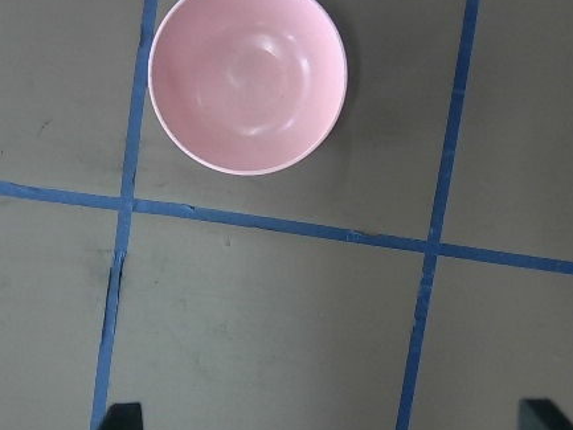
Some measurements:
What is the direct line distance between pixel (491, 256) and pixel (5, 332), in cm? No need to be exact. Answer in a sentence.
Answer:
The distance is about 39 centimeters.
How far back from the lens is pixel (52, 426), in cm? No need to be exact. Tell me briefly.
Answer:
Roughly 49 centimeters.
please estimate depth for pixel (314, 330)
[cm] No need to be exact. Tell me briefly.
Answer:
About 48 centimeters from the camera.
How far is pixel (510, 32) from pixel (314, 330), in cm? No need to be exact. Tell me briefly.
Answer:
Roughly 27 centimeters in a straight line.
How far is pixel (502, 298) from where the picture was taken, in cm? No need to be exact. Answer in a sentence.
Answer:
Its depth is about 48 centimeters.
